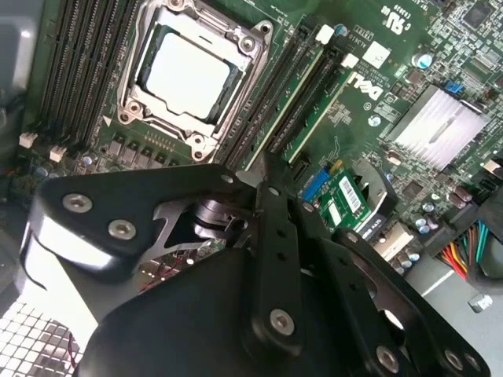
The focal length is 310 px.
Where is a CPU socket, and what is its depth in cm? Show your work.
Position in the image: (194, 66)
Edge pixels: (126, 61), (247, 95)
Size in pixels = sqrt((247 - 126)**2 + (95 - 61)**2) = 126 px
Actual size ~ 7.8 cm
Depth = focal length * actual size / size in pixels = 310 * 7.8 / 126 = 19.2 cm
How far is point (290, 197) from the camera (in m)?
0.137
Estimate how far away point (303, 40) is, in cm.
18.3
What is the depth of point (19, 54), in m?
0.188
